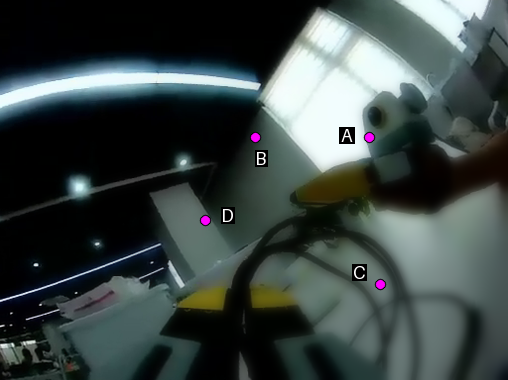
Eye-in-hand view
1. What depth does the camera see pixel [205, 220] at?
It's 3.20 m away.
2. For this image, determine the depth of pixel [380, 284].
Close to 0.31 m.
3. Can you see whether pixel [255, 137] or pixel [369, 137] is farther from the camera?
That would be pixel [255, 137].
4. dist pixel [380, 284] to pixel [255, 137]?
approx 3.13 m
